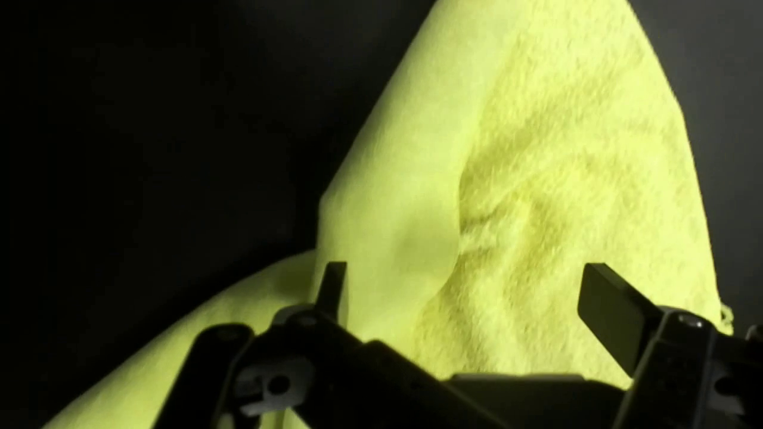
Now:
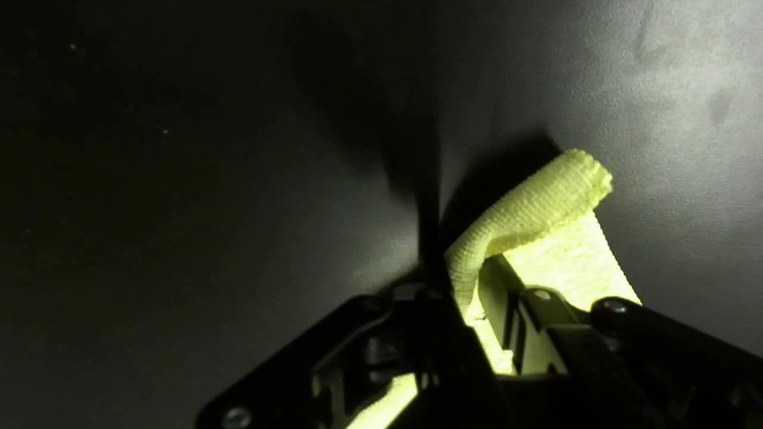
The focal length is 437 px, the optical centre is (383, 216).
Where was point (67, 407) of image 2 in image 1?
[37, 258]
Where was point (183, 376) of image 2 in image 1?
[199, 178]
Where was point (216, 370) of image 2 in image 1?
[240, 162]
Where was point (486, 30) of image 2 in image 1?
out of view
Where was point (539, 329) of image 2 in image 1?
on the gripper
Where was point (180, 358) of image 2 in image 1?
[199, 148]
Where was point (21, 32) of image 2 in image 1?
out of view
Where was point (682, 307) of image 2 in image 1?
[674, 25]
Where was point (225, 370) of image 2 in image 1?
[251, 160]
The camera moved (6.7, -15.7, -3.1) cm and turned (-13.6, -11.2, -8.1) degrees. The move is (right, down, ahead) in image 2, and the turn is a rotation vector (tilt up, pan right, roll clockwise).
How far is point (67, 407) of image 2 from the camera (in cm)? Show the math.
Match in image 1: (37, 258)
Lens distortion: small
Without the rotation = (37, 258) rotated by (13.6, 11.2, 8.1) degrees = (159, 116)
Parallax in y = 116 − 407 = -291 px
Pixels from centre = 116 − 216 = -100 px
Depth = (focal length × move down − pixels from centre × move ahead) / parallax = (437 × (-15.7) − (-100) × (-3.1)) / (-291) = (-6860.9 − 310) / (-291) = -7170.9 / (-291) = 24.6 cm
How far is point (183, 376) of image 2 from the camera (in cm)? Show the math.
Match in image 1: (199, 178)
Lens distortion: small
Without the rotation = (199, 178) rotated by (13.6, 11.2, 8.1) degrees = (300, 55)
Parallax in y = 55 − 376 = -321 px
Pixels from centre = 55 − 216 = -161 px
Depth = (focal length × move down − pixels from centre × move ahead) / parallax = (437 × (-15.7) − (-161) × (-3.1)) / (-321) = (-6860.9 − 499.1) / (-321) = -7360 / (-321) = 22.9 cm
